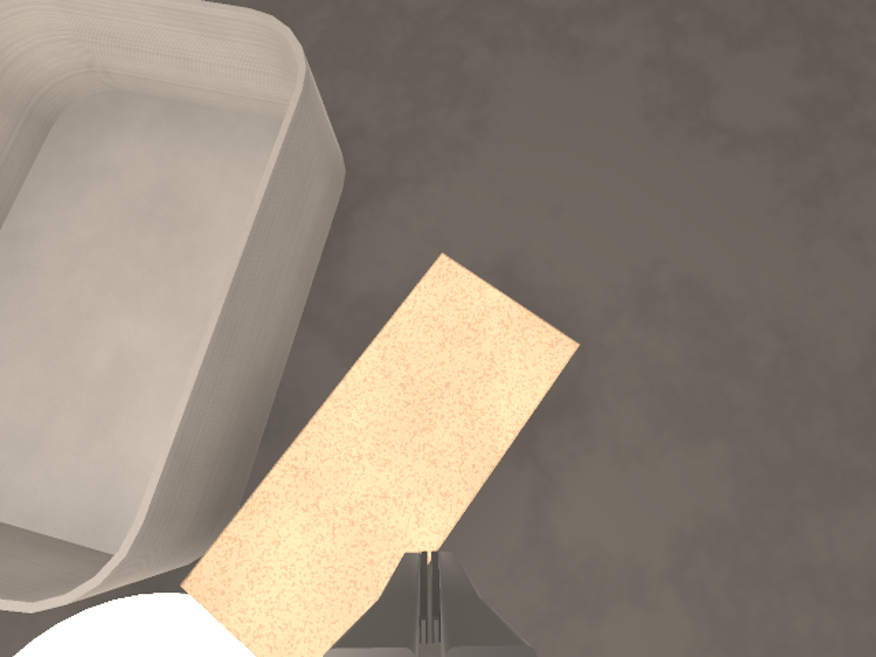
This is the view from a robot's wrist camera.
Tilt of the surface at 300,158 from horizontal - 90 deg
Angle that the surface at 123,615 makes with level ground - 26 deg
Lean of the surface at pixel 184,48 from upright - 0 deg
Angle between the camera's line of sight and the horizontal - 74 deg
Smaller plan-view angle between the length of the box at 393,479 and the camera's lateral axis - 53 deg
